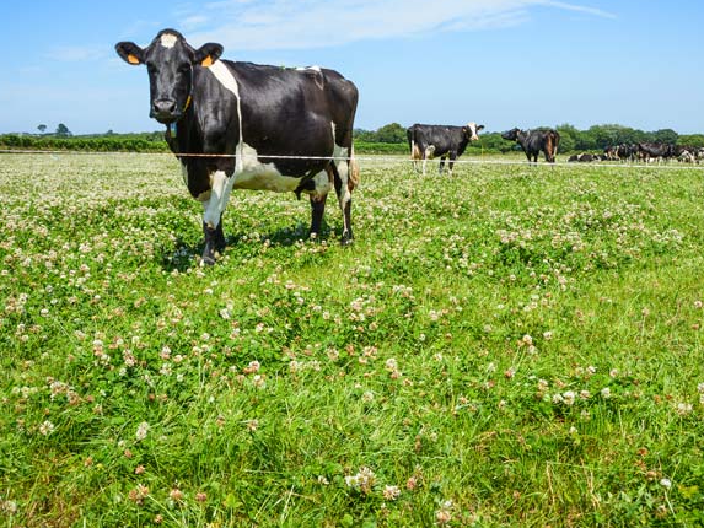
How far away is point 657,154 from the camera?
6329cm

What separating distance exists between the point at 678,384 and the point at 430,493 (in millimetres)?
2338

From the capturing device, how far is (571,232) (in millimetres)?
8993

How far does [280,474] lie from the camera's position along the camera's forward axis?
11.4 feet

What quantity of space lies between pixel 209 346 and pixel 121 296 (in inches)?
93.8

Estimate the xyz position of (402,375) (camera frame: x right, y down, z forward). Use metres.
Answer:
(0.41, 0.88, 4.53)

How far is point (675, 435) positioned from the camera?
3.63 meters

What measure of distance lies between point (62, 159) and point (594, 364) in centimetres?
5668

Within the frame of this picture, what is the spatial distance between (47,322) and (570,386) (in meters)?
4.80

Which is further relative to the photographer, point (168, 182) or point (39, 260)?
point (168, 182)

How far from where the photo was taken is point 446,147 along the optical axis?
32936mm

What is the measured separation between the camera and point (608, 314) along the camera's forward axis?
582 centimetres

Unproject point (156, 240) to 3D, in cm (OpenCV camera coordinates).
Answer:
(-327, -42, 1000)

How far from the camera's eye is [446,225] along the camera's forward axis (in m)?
10.7

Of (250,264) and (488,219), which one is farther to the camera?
(488,219)

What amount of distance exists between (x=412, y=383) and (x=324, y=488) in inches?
50.6

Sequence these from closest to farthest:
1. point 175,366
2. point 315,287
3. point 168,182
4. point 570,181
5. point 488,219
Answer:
point 175,366
point 315,287
point 488,219
point 570,181
point 168,182

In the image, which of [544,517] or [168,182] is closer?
[544,517]

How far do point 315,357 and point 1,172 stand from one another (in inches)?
1265

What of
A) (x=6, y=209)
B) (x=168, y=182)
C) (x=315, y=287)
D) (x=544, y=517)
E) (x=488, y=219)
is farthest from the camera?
(x=168, y=182)

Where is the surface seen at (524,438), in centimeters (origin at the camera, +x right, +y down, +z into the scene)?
(114, 115, 370)

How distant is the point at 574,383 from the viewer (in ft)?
13.7

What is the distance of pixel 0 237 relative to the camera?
33.5ft
